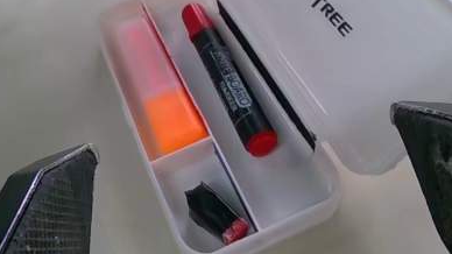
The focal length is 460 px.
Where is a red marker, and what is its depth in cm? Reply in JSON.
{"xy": [252, 125], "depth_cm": 23.9}
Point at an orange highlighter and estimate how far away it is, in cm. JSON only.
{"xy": [174, 124], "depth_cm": 24.5}
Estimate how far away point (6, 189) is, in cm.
7.7
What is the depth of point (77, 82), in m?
0.29
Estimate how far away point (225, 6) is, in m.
0.30
